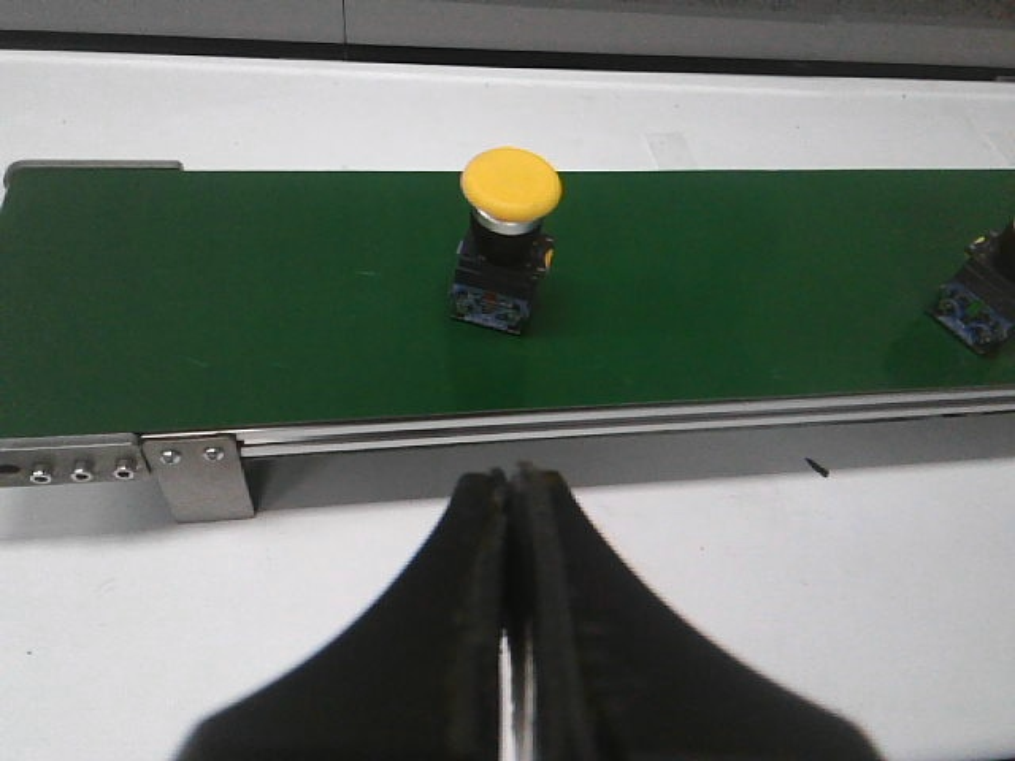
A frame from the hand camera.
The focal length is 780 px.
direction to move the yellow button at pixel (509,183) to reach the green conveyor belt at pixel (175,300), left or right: left
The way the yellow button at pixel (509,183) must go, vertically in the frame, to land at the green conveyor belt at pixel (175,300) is down.
